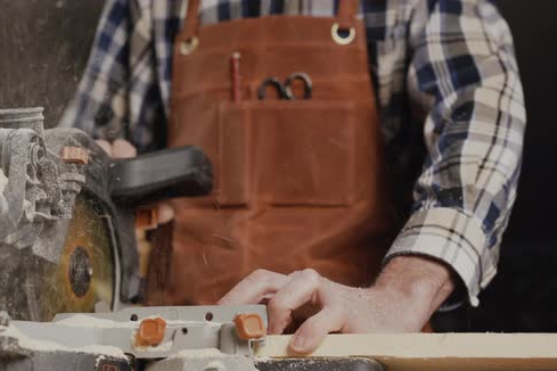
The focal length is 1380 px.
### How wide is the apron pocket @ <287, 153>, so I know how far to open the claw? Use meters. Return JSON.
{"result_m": 0.19}

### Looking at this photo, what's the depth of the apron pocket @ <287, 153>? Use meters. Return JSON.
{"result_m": 1.97}

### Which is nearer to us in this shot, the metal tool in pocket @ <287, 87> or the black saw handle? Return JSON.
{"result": "black saw handle"}

